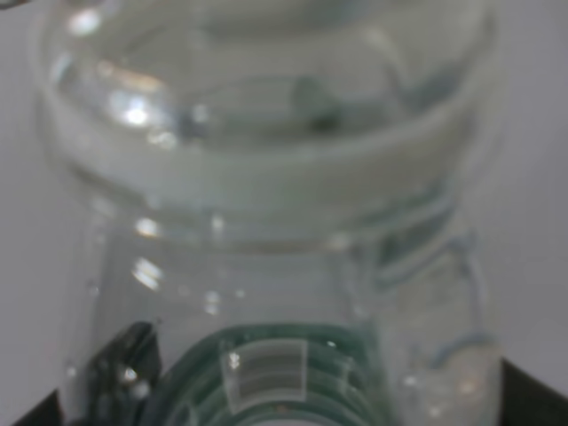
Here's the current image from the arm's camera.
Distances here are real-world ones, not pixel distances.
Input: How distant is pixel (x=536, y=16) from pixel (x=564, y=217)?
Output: 0.117 m
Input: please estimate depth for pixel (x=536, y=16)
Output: That's 0.299 m.
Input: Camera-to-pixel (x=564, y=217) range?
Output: 0.260 m from the camera.
